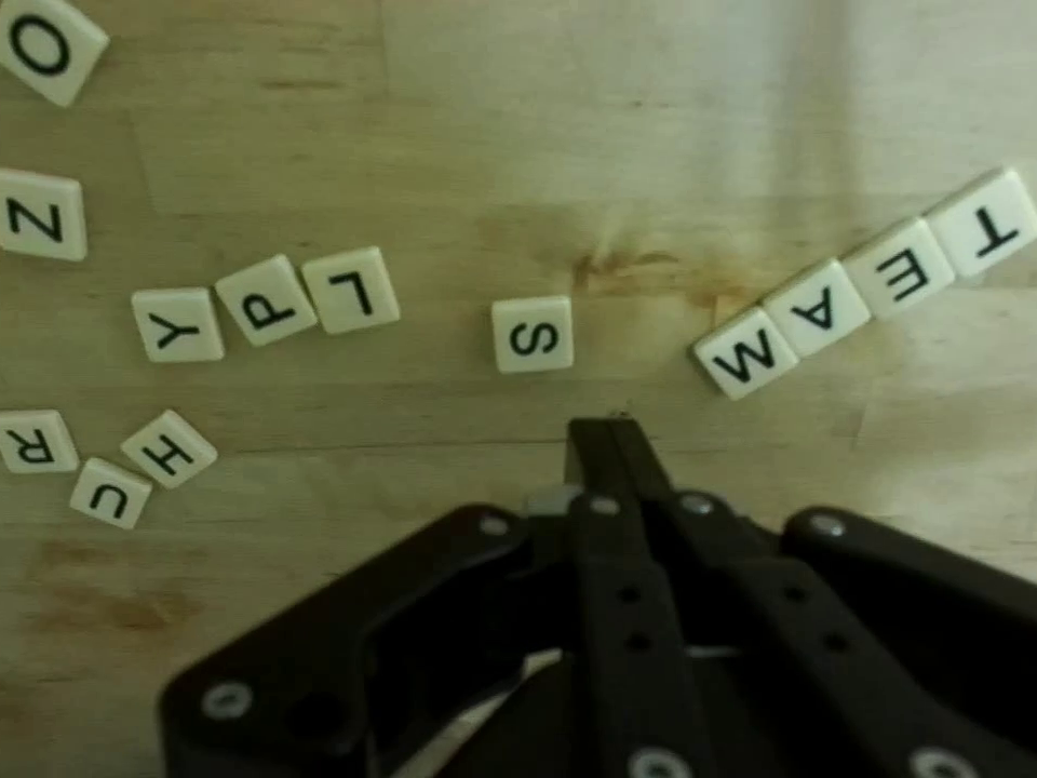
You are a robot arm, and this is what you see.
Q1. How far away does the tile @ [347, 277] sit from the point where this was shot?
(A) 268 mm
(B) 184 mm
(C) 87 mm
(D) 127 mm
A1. B

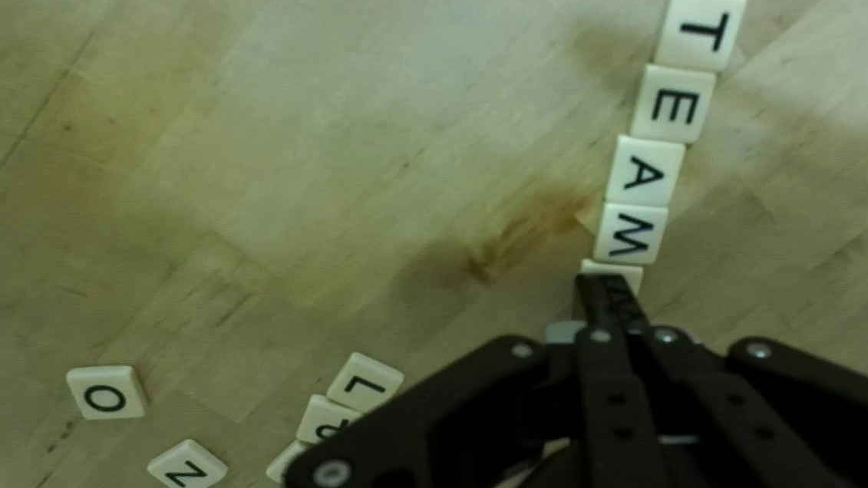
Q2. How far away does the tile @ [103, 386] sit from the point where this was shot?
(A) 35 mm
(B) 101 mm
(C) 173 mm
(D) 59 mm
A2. C

